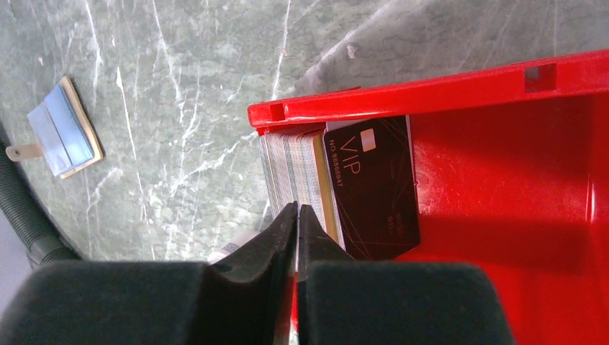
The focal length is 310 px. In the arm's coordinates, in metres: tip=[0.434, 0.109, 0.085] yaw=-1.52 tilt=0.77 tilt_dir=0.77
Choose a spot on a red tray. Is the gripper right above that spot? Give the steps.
Red tray: at (510, 121)
Where the gripper would land: (360, 171)
Error right in the picture ≈ 0.079 m
Error up in the picture ≈ 0.039 m
Picture right, in the arm's axes = (cos(yaw), sin(yaw)) = (cos(-1.52), sin(-1.52)) = (0.051, -0.999)
Picture up, in the arm's axes = (-sin(yaw), cos(yaw)) = (0.999, 0.051)
Move = error right · picture right + error up · picture up = 0.079 · (0.051, -0.999) + 0.039 · (0.999, 0.051) = (0.043, -0.077) m
Target = tip + move = (0.434, 0.109) + (0.043, -0.077) = (0.477, 0.032) m
Length of the move = √(0.043² + (-0.077)²) = 0.088 m
Lined up (within 0.02 m)? 0.088 ≥ 0.02, so no
